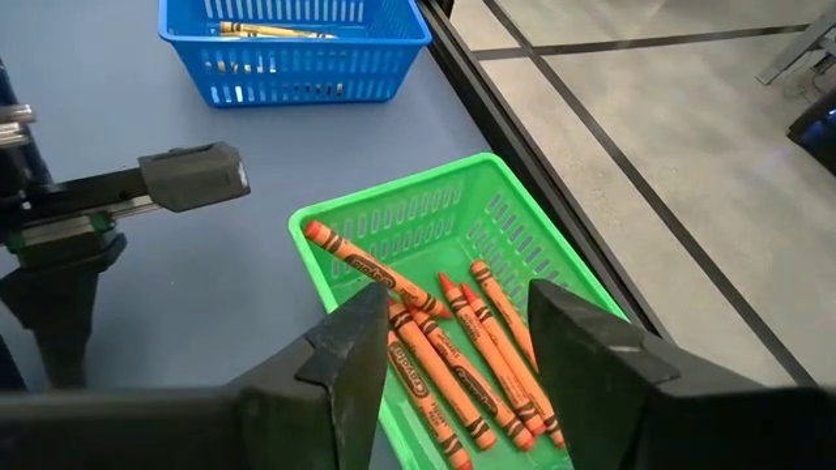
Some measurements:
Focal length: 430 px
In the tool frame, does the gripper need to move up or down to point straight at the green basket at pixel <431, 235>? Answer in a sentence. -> In gripper coordinates, pointing straight at the green basket at pixel <431, 235> requires the gripper to move down.
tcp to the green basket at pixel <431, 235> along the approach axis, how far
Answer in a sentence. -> Projected onto the approach axis, the distance from the fingertips to the green basket at pixel <431, 235> comes to 12.5 centimeters.
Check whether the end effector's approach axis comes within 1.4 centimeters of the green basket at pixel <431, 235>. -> No
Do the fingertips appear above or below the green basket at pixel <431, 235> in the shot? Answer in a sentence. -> The fingertips appear below the green basket at pixel <431, 235> in the shot.
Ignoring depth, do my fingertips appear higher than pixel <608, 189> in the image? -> No.
